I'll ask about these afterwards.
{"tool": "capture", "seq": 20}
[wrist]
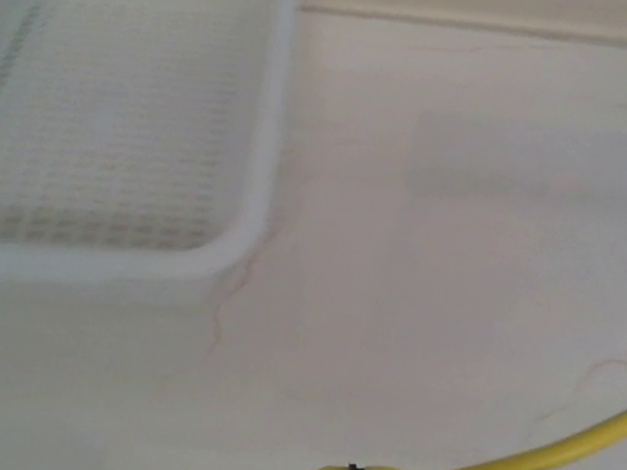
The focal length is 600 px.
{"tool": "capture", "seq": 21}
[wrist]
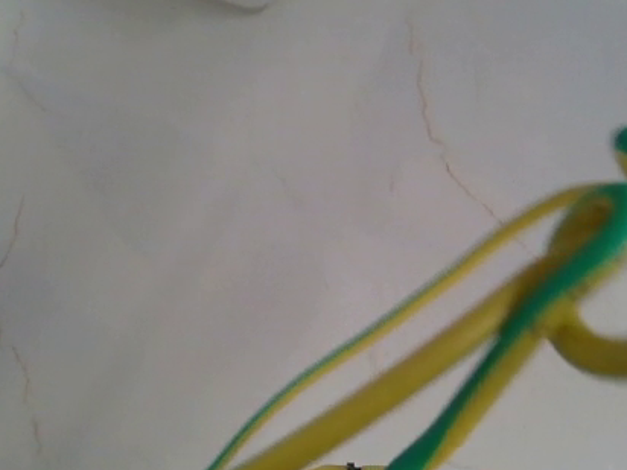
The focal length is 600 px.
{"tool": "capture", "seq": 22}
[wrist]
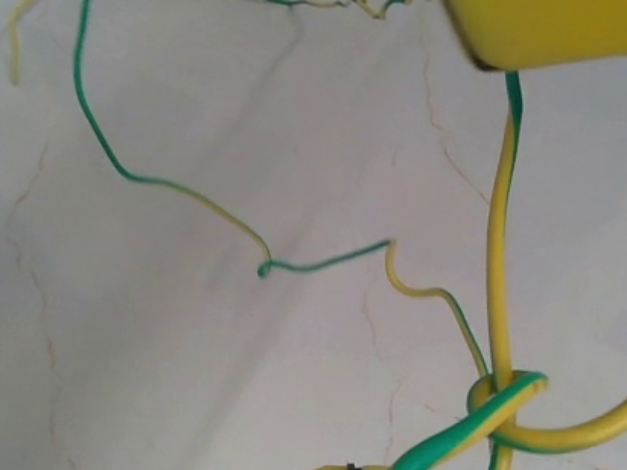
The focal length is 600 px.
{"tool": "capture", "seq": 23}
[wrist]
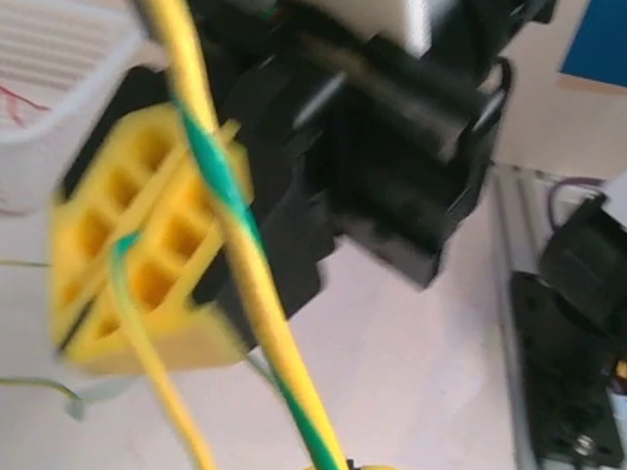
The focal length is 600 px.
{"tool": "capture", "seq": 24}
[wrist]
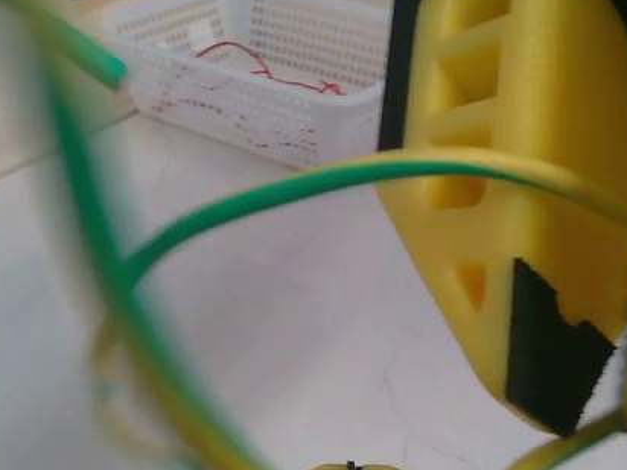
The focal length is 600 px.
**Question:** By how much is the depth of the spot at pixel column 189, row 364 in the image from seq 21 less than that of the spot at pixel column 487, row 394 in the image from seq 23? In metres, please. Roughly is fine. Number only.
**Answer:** 0.16

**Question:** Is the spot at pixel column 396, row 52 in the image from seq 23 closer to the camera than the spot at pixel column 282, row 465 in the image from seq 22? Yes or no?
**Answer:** yes

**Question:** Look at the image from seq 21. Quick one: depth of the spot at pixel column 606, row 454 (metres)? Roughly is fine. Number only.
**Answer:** 0.26

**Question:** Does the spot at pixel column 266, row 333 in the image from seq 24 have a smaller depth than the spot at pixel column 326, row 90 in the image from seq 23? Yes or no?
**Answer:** no

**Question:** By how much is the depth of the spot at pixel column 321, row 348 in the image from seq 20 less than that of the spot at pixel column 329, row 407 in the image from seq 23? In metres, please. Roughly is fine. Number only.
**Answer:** 0.09

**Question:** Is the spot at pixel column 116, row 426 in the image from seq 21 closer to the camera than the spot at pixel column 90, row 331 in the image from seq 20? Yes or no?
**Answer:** yes

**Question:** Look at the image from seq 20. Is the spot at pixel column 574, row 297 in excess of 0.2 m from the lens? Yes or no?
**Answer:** yes

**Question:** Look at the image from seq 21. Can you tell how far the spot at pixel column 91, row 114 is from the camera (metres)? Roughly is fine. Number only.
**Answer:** 0.39

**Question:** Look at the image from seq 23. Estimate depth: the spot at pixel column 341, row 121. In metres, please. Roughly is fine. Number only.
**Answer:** 0.14

